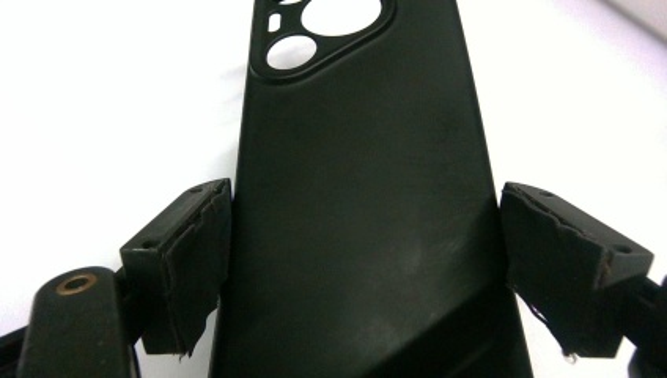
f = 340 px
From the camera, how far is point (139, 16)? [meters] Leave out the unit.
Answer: 0.215
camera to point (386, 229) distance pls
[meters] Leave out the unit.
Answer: 0.093
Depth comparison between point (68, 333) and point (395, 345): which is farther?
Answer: point (395, 345)
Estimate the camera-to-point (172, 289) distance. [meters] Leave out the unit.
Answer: 0.067
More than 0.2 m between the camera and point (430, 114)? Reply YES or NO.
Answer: NO
